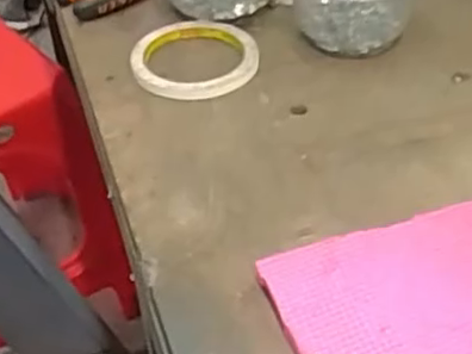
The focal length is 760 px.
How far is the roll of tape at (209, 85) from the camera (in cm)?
58.6
